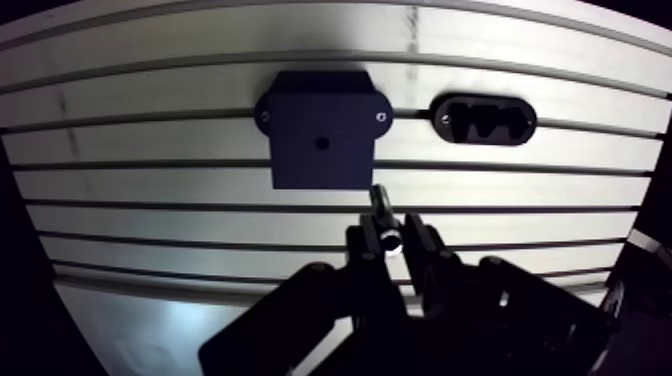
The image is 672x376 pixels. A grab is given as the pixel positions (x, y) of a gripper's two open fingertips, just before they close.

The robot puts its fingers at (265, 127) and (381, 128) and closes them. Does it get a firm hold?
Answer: Yes

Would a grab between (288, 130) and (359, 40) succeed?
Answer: No

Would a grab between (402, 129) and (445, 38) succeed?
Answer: No

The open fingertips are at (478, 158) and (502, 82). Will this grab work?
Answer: Yes

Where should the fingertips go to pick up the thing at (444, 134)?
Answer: [[482, 150], [492, 93]]

